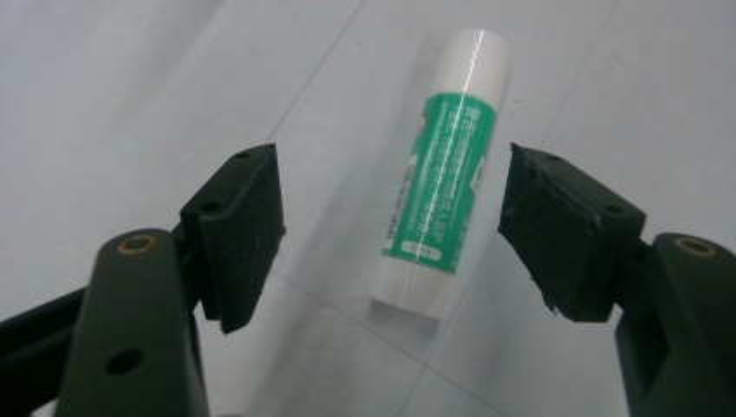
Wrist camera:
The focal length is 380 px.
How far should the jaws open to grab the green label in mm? 23 mm
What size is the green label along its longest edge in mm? 57 mm
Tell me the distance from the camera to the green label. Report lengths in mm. 115 mm
